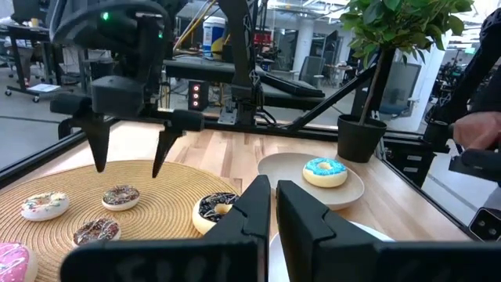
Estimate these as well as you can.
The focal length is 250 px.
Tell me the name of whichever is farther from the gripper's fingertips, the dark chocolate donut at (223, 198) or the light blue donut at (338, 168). light blue donut
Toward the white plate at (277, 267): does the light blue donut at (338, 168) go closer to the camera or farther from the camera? closer
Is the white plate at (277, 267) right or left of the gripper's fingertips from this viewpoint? right
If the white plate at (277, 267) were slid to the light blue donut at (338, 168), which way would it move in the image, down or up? up
